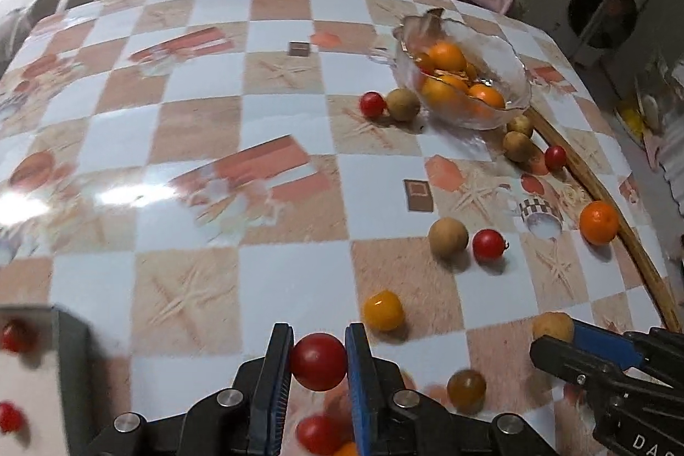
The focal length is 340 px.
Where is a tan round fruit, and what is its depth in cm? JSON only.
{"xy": [448, 236], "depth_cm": 19.1}
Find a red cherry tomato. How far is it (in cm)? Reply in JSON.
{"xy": [317, 360], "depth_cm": 10.4}
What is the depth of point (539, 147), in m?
0.266
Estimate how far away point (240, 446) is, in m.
0.063
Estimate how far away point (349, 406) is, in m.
0.167
